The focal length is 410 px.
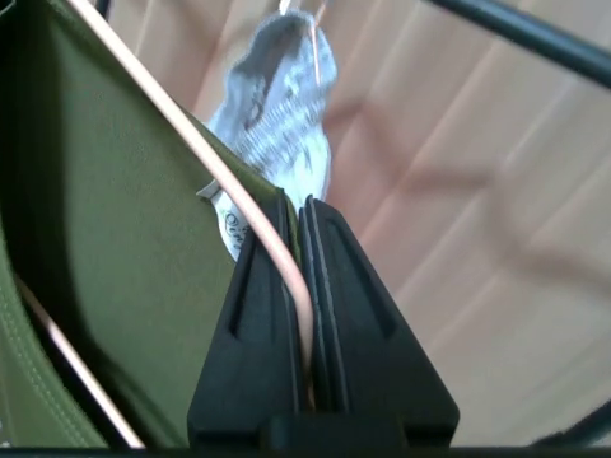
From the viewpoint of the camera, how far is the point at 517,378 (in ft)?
2.161

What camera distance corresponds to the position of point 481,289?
62.7 cm

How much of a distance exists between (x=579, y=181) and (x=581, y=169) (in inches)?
0.56

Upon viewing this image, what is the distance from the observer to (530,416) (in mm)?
679

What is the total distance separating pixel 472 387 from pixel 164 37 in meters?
0.777

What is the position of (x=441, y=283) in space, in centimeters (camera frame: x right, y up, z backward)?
(20.5, -8.4, -65.1)

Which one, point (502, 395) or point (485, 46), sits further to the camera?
point (502, 395)

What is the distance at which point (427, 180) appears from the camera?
585 mm

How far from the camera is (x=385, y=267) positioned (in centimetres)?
67.7

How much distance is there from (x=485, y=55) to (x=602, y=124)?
158 mm

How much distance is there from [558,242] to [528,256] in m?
0.038

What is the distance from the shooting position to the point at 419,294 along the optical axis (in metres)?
0.670

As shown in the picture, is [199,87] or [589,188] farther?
[199,87]

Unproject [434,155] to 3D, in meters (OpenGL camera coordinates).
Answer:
(0.168, 0.096, -0.560)

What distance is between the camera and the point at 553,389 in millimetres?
648

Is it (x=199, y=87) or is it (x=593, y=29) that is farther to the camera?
(x=199, y=87)

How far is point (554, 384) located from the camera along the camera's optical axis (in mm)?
643

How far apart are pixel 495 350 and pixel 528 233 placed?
0.195 meters

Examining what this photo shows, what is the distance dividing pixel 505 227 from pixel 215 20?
1.911 ft

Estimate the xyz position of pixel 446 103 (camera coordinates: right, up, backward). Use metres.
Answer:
(0.171, 0.153, -0.523)

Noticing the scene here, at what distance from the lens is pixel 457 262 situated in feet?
2.062
